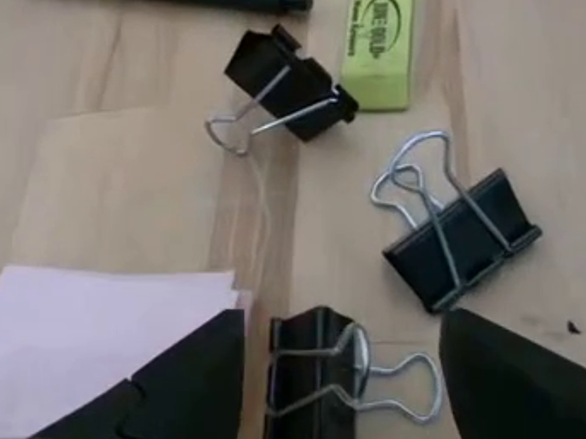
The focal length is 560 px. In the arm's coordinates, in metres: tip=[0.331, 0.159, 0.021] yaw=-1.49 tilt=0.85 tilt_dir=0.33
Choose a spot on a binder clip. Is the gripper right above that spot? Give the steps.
Binder clip: pixel (327, 386)
Spot straight below the gripper: (365, 363)
Gap right in the picture ≈ -0.010 m
Gap up in the picture ≈ -0.006 m
Picture right, in the arm's axes = (cos(yaw), sin(yaw)) = (cos(-1.49), sin(-1.49)) = (0.081, -0.997)
Picture up, in the arm's axes = (-sin(yaw), cos(yaw)) = (0.997, 0.081)
Move = gap right · picture right + gap up · picture up = -0.010 · (0.081, -0.997) + (-0.006) · (0.997, 0.081) = (-0.007, 0.009) m
New position = tip + move = (0.331, 0.159) + (-0.007, 0.009) = (0.324, 0.168) m
Distance to move = √((-0.007)² + 0.009²) = 0.011 m
Lined up (within 0.02 m)? 0.011 < 0.02, so yes
